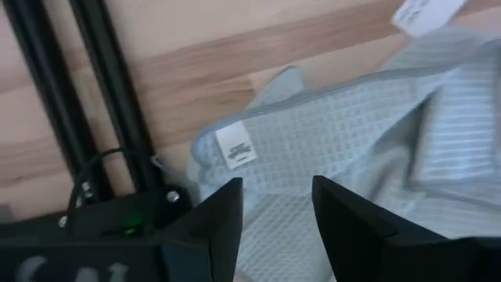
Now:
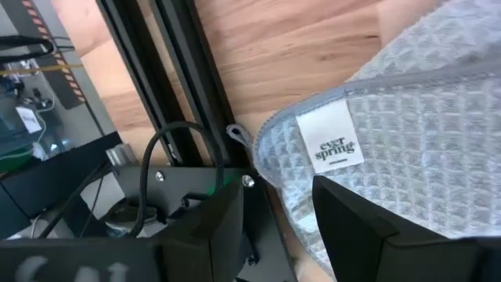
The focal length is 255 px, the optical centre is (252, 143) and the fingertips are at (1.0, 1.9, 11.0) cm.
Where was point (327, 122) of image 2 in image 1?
[233, 134]
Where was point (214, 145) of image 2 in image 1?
[139, 174]
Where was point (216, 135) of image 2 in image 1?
[141, 164]
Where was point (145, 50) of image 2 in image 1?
[72, 99]
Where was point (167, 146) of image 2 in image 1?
[79, 186]
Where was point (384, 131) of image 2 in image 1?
[266, 136]
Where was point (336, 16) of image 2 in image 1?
[227, 79]
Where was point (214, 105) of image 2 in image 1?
[142, 138]
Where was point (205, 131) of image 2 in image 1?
[132, 162]
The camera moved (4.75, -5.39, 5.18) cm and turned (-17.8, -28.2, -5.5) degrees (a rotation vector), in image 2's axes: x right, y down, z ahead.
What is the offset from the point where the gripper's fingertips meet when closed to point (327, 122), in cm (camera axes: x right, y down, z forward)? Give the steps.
Same point in image 1: (233, 134)
Lens distortion: small
With the camera's turn undone = (233, 134) rotated by (17.8, 28.2, 5.5) degrees = (375, 49)
Parallax in y = 49 - 122 = -73 px
Pixels from centre = 49 - 143 = -94 px
Depth = (focal length * move down - pixels from centre * move ahead) / parallax = (255 * (-5.39) - (-94) * 5.18) / (-73) = (-1374.45 - (-486.92)) / (-73) = -887.53 / (-73) = 12.2 cm
Right of the camera = (x - centre x) * depth / focal length = (327 - 252) * 12.2 / 255 = 3.6 cm
Down from the camera = (y - centre y) * depth / focal length = (122 - 143) * 12.2 / 255 = -1.0 cm
Offset = (right, down, depth) - fingertips = (3.6, -1.0, 12.2) - (1.0, 1.9, 11.0) = (2.6, -2.9, 1.2) cm
Between the fingers? no
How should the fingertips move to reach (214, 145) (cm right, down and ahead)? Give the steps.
Same point in image 1: (139, 174)
Lens distortion: small
With the camera's turn undone = (139, 174) rotated by (17.8, 28.2, 5.5) degrees = (273, 89)
Parallax in x = 273 - 214 = 59 px
Pixels from centre = 273 - 252 = 21 px
Depth = (focal length * move right - pixels from centre * move ahead) / parallax = (255 * 4.75 - 21 * 5.18) / 59 = (1211.25 - 108.78) / 59 = 1102.47 / 59 = 18.7 cm
Right of the camera = (x - centre x) * depth / focal length = (214 - 252) * 18.7 / 255 = -2.8 cm
Down from the camera = (y - centre y) * depth / focal length = (145 - 143) * 18.7 / 255 = 0.1 cm
Offset = (right, down, depth) - fingertips = (-2.8, 0.1, 18.7) - (1.0, 1.9, 11.0) = (-3.8, -1.8, 7.7) cm
Between the fingers? no
